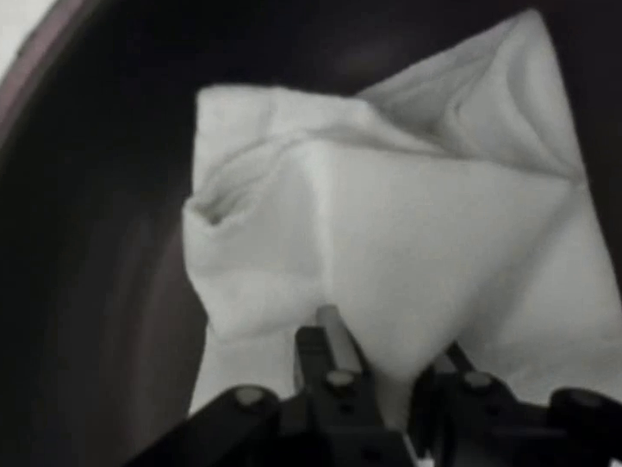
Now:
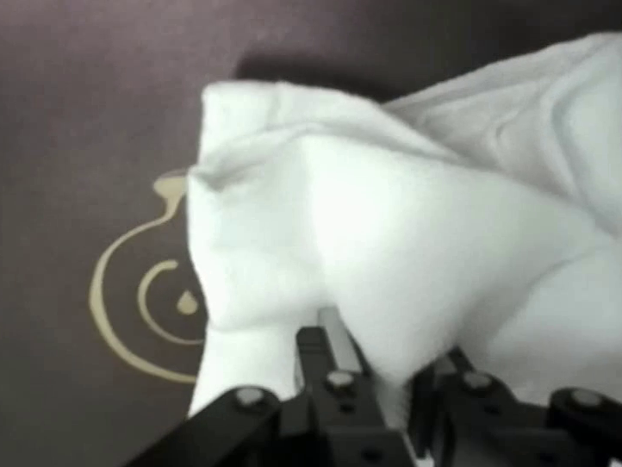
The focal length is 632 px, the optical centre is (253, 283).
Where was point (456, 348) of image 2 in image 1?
moved
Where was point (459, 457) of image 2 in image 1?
on the gripper
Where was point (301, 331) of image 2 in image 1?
moved
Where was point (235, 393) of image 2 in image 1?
on the gripper
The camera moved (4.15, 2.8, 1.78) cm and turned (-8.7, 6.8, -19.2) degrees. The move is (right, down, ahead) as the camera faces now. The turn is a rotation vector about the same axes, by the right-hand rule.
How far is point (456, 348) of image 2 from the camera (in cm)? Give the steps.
Match in image 1: it moved, so can't triangulate
Depth by eye ≈ 14.8 cm
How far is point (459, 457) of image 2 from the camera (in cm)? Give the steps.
Match in image 1: it moves with the camera, so can't triangulate
Depth by eye ≈ 12.0 cm
